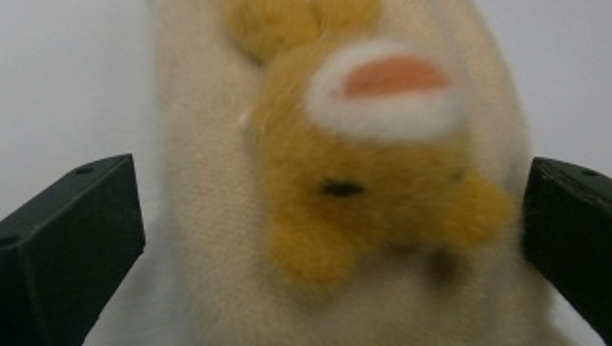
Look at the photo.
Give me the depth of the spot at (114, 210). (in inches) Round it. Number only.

3

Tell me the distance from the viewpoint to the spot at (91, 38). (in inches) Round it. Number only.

5

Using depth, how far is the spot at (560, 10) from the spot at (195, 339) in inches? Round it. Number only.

7

